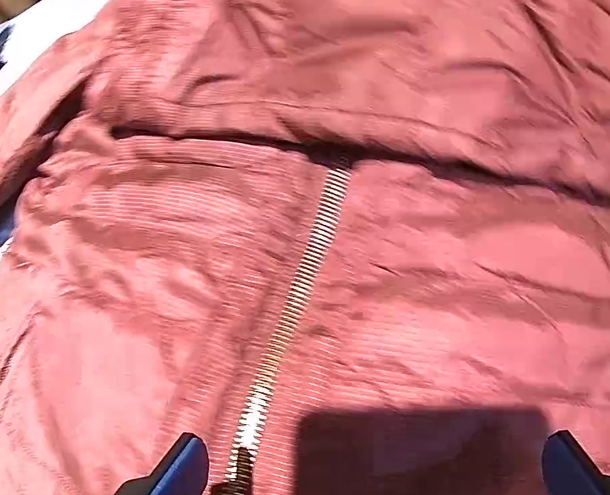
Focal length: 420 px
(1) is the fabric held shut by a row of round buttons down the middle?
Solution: No, what runs down the middle is a metal zip, not buttons.
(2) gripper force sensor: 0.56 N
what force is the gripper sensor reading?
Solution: The gripper force sensor reads 0.56 N.
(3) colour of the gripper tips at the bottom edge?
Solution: blue and black
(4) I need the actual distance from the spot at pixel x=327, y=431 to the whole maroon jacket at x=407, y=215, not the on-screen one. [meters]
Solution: ~0.100m.
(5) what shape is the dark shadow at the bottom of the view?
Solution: It's roughly rectangular.
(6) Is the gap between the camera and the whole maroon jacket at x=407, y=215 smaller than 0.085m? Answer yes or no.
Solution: No.
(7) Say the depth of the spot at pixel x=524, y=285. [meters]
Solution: ~0.156m.
